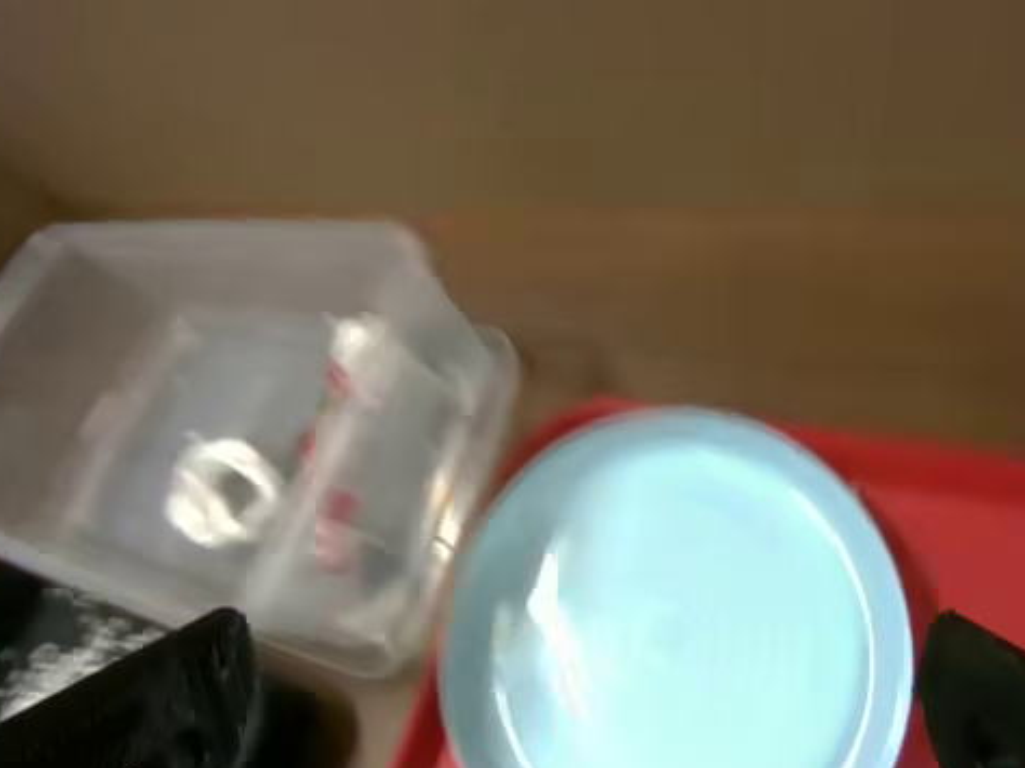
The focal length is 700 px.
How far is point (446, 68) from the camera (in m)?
0.36
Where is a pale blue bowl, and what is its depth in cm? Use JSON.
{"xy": [682, 645], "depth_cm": 28.1}
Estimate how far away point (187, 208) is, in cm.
60.2
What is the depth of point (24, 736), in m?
0.06
